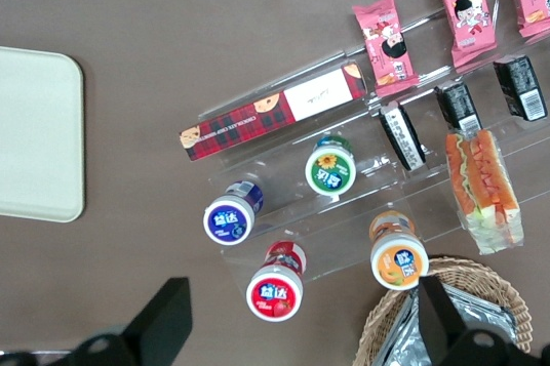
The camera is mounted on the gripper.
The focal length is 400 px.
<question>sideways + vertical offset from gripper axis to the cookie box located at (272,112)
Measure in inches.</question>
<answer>Left by 2.5 in, up by 2.0 in.</answer>
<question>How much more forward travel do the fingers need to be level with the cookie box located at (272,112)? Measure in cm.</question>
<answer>33.1 cm.</answer>
